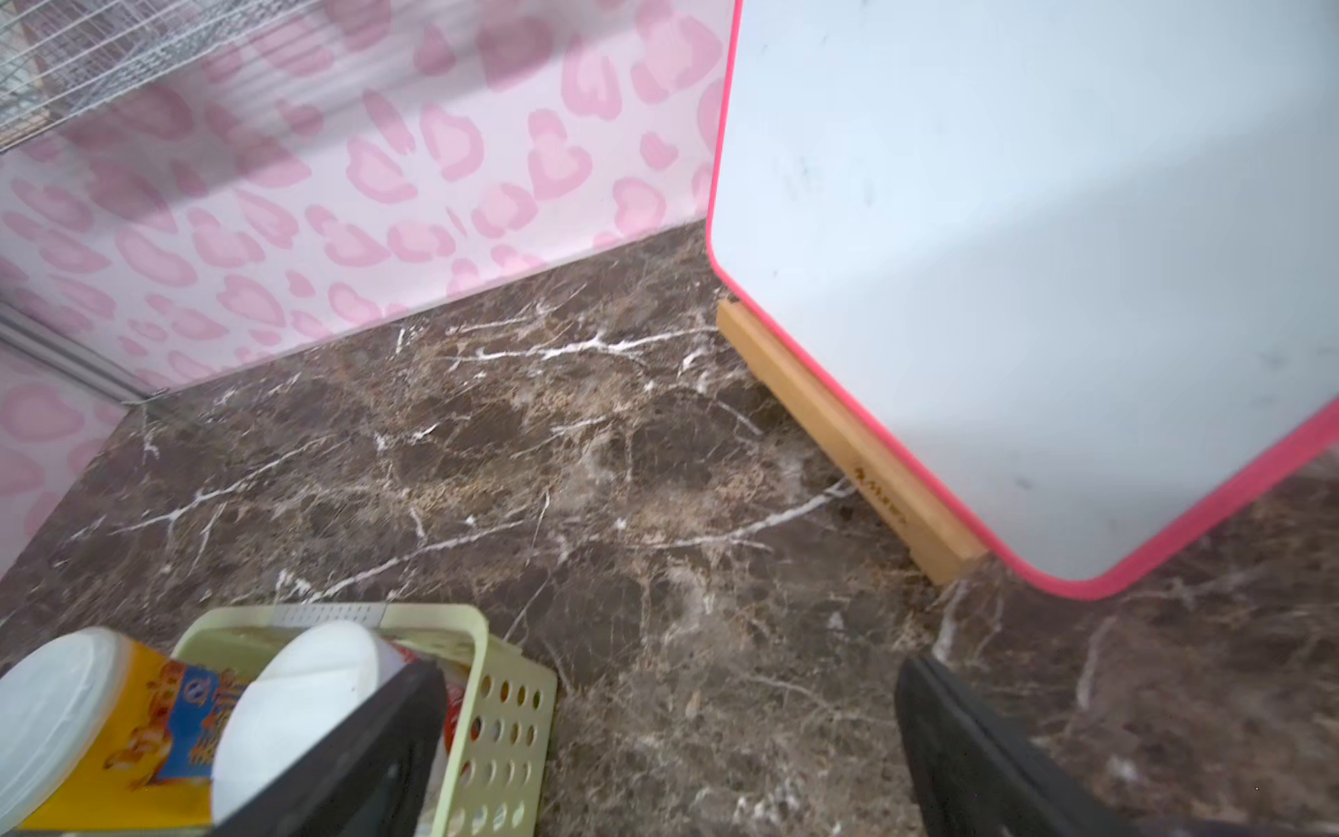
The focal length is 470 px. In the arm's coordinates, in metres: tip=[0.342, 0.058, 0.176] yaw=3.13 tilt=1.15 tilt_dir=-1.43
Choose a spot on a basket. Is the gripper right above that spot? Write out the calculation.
Basket: pixel (234, 637)
Where the gripper would land: (778, 761)
Error right in the image ≈ -0.294 m
Error up in the image ≈ 0.055 m
Image right, in the arm's axes = (cos(yaw), sin(yaw)) = (cos(3.13), sin(3.13)) = (-1.000, 0.012)
Image up, in the arm's axes = (-sin(yaw), cos(yaw)) = (-0.012, -1.000)
Move = error right × image right + error up × image up = -0.294 × (-1.000, 0.012) + 0.055 × (-0.012, -1.000) = (0.293, -0.059) m
Target = tip + move = (0.342, 0.058) + (0.293, -0.059) = (0.635, -0.001) m
Distance to move = √(0.293² + (-0.059)²) = 0.299 m
Lined up (within 0.02 m)? 0.299 ≥ 0.02, so no
